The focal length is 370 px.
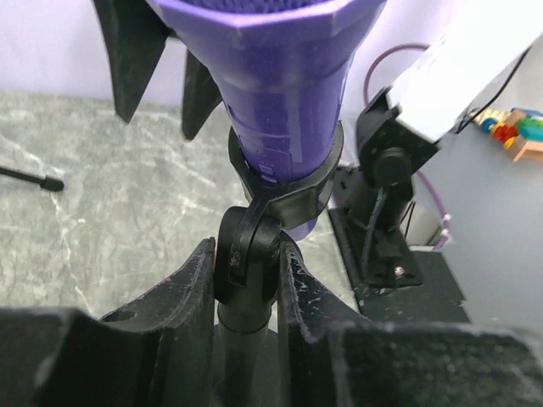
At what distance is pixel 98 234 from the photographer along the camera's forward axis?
372 millimetres

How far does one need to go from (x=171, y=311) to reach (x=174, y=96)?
0.56m

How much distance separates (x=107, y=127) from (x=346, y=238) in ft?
1.18

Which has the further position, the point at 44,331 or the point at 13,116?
the point at 13,116

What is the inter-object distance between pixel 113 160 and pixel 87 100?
15.8 centimetres

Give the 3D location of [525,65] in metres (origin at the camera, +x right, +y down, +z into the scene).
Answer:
(0.532, -0.288, 0.767)

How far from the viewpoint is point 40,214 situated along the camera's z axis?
1.234 ft

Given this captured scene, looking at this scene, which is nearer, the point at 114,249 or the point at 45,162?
the point at 114,249

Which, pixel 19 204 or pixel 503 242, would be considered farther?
pixel 503 242

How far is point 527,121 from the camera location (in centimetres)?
66.2

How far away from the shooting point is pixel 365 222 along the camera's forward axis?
42.9 centimetres

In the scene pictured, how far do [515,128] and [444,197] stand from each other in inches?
10.60

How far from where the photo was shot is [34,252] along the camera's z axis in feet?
1.12

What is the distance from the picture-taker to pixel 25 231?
1.177 ft

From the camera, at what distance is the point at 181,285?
9.6 cm

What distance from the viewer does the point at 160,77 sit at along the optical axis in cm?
57.4

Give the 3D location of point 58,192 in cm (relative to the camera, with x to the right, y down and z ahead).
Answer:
(-23.8, -1.2, 40.3)
